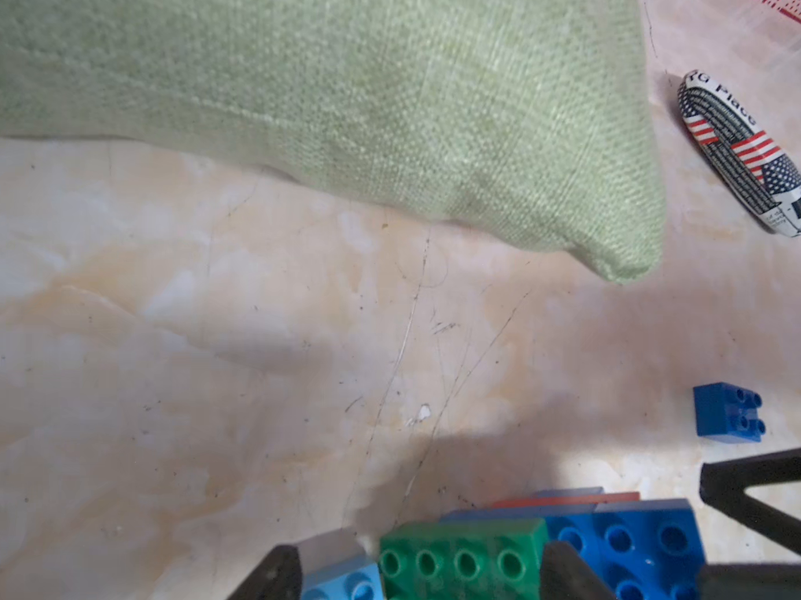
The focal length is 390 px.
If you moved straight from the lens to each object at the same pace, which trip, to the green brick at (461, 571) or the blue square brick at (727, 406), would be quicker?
The green brick
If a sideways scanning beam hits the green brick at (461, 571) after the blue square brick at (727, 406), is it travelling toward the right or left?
Left
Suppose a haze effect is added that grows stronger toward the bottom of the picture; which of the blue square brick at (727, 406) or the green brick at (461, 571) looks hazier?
The green brick
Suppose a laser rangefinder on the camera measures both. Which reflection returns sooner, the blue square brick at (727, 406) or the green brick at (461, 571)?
The green brick
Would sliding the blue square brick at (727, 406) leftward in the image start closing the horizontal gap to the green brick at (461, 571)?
Yes
